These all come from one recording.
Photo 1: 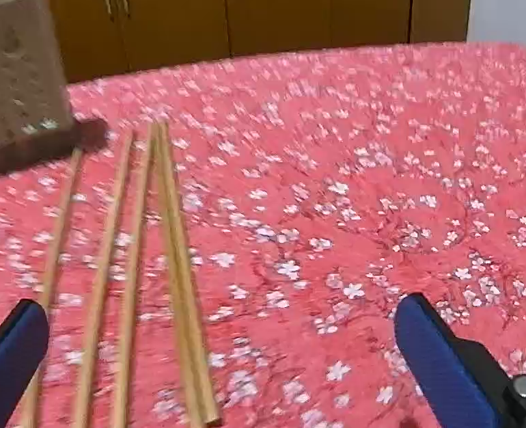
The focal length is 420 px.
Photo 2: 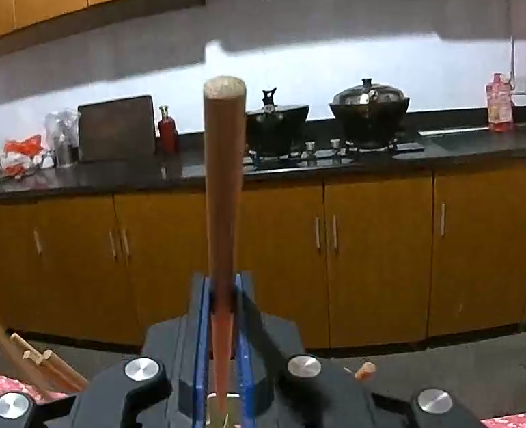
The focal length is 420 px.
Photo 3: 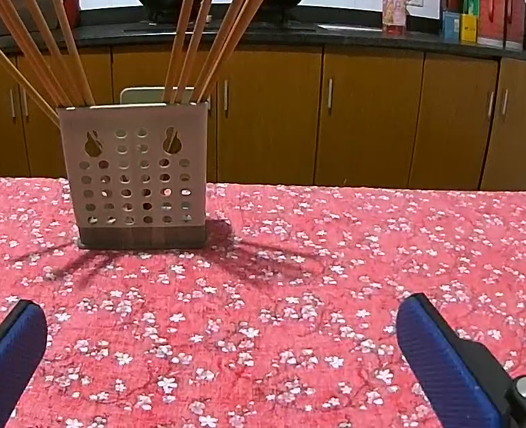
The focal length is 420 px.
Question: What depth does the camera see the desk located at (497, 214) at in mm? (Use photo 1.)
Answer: around 258 millimeters

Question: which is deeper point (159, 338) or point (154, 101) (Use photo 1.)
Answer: point (154, 101)

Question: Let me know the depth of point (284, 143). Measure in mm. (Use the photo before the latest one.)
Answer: around 1592 millimeters

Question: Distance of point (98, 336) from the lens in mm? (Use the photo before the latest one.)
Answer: around 1705 millimeters

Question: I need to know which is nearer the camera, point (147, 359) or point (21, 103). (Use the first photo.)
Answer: point (147, 359)

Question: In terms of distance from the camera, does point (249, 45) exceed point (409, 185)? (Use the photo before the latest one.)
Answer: yes

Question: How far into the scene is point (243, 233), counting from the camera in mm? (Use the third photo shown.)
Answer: around 441 millimeters

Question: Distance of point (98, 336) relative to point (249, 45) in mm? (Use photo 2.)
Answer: around 1482 millimeters

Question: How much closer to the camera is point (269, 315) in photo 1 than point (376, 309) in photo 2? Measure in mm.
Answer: 1292 millimeters

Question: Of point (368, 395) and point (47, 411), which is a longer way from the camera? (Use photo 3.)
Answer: point (368, 395)

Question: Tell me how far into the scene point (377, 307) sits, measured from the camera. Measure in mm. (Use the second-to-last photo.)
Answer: around 1497 millimeters

